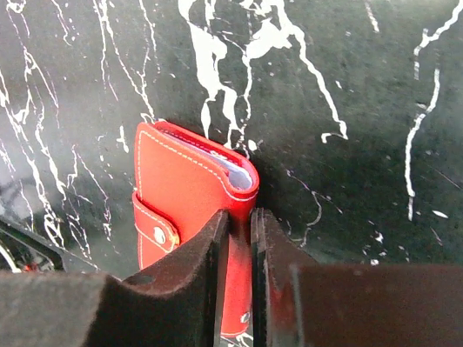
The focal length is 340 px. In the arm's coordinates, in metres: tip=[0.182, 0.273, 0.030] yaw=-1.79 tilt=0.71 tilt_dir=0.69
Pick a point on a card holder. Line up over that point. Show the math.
Card holder: at (191, 177)
Where the gripper would land: (241, 215)
Error right in the image ≈ -0.022 m
Error up in the image ≈ 0.016 m
Image right, in the arm's axes = (cos(yaw), sin(yaw)) = (cos(-1.79), sin(-1.79)) = (-0.217, -0.976)
Image up, in the arm's axes = (-sin(yaw), cos(yaw)) = (0.976, -0.217)
Move = error right · image right + error up · image up = -0.022 · (-0.217, -0.976) + 0.016 · (0.976, -0.217) = (0.020, 0.018) m
Goal = tip + move = (0.182, 0.273) + (0.020, 0.018) = (0.202, 0.291) m
Distance to move = √(0.020² + 0.018²) = 0.027 m
Lined up before moving (within 0.02 m)? 0.027 ≥ 0.02, so no
